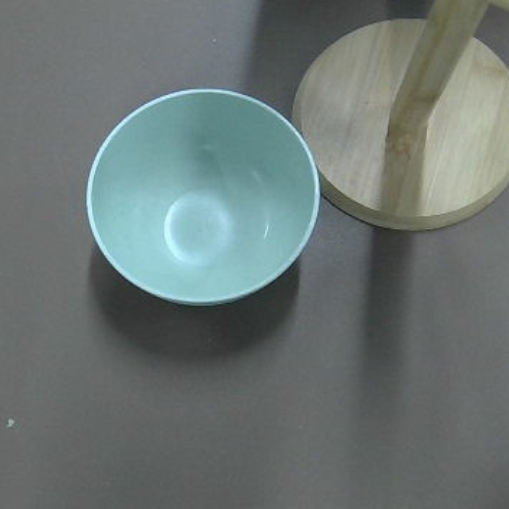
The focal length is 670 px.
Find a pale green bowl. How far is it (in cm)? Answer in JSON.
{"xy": [204, 182], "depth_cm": 42.9}
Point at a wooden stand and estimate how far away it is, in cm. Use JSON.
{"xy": [408, 111], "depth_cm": 40.7}
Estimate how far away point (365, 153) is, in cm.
42.8
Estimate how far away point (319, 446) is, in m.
0.396
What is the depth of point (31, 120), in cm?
46.5
